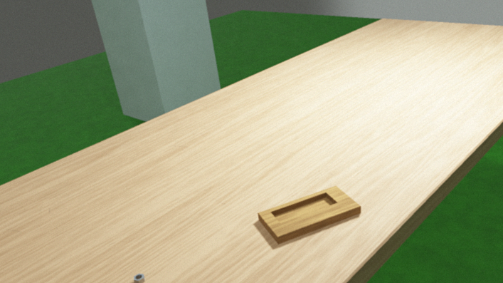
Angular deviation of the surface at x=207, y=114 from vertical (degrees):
90
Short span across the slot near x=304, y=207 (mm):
27
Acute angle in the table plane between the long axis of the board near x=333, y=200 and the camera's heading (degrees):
71
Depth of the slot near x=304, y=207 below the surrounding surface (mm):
7
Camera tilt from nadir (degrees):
65
